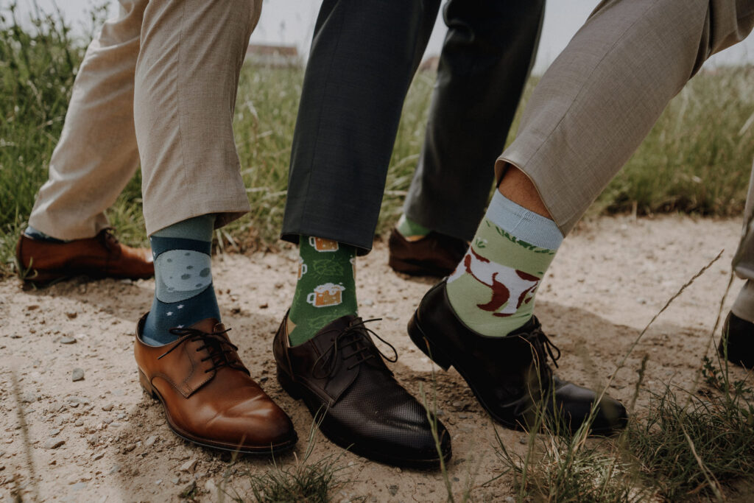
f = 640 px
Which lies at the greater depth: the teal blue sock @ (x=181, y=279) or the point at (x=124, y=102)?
point at (x=124, y=102)
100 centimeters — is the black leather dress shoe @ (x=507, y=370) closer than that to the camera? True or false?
true
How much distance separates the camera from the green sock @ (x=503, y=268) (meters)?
0.718
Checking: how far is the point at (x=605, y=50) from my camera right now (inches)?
26.3
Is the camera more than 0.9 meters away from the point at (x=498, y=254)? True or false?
false
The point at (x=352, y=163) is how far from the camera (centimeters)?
73.3
